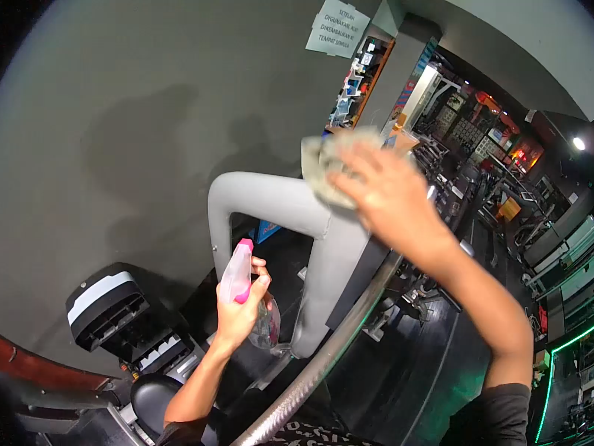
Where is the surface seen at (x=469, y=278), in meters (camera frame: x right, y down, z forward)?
(0.194, 0.061, 0.198)

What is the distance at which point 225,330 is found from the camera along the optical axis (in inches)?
10.49

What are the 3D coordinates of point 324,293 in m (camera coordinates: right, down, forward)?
(0.062, 0.157, 0.494)

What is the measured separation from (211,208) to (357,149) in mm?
578

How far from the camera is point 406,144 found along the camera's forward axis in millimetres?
2072

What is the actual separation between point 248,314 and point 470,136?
24.940ft

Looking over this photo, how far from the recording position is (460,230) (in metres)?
1.08

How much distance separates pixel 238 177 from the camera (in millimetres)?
551

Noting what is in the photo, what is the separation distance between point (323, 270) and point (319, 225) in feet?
0.38

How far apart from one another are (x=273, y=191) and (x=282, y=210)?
43 millimetres

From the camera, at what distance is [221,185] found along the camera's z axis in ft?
2.02

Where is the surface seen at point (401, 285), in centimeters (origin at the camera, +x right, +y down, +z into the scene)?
(19.3, 11.7, 38.3)

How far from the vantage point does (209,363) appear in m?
0.26

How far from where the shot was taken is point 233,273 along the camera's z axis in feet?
0.84

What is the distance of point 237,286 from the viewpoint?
0.854 feet

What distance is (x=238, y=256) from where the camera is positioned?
27.3 centimetres
